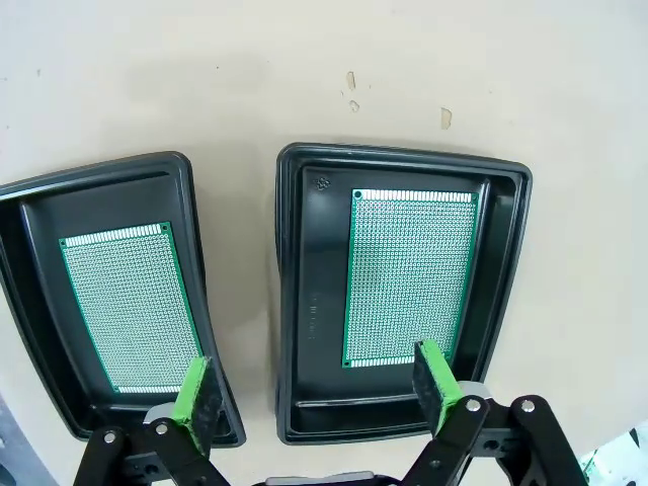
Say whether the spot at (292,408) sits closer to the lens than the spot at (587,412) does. Yep.
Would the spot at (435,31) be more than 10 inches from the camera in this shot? Nope.
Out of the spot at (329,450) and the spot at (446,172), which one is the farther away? The spot at (329,450).
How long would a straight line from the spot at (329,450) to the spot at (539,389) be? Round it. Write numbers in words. Eight inches.
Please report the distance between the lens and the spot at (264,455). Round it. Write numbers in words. Ten inches.
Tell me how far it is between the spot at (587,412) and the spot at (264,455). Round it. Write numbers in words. Fourteen inches.
